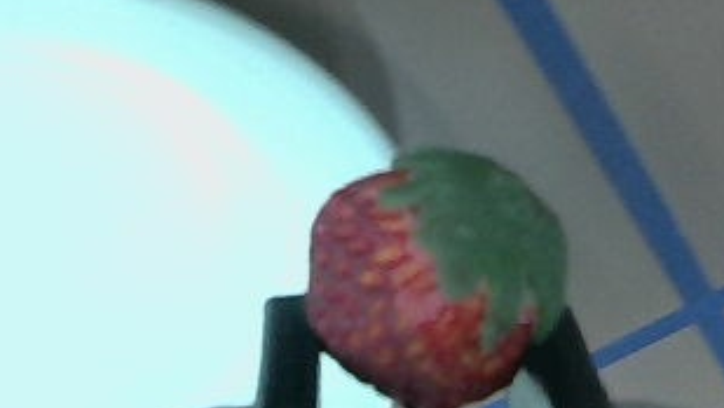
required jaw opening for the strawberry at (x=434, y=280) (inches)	1.2
